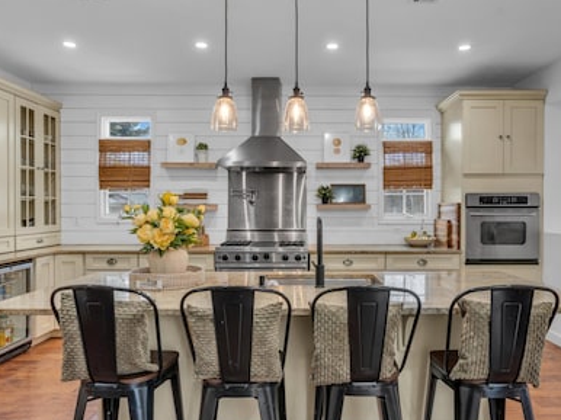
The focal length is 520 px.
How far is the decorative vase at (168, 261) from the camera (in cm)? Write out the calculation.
Opposite edges: (148, 263), (188, 260)
Real size: about 20.8 cm
Size in pixels = sqrt((188 - 148)^2 + (263 - 260)^2) = 40 px
Distance from the camera = focal length * real size / size in pixels = 520 * 20.8 / 40 = 270.4 cm
